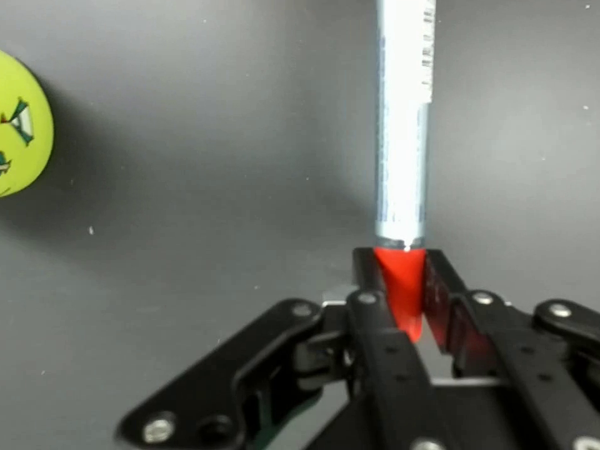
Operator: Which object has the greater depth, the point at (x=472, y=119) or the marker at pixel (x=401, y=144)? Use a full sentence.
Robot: Between the point at (x=472, y=119) and the marker at pixel (x=401, y=144), the one lying at greater depth is the point at (x=472, y=119).
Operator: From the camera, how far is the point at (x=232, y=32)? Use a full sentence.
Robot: Relative to the camera, the point at (x=232, y=32) sits at a depth of 23.7 cm.
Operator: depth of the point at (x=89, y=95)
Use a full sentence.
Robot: Relative to the camera, the point at (x=89, y=95) sits at a depth of 25.3 cm.
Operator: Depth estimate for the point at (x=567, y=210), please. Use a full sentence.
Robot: The point at (x=567, y=210) sits 24.2 cm from the camera.
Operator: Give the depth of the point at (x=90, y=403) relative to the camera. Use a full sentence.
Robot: Measured from the camera, the point at (x=90, y=403) is 30.2 cm away.
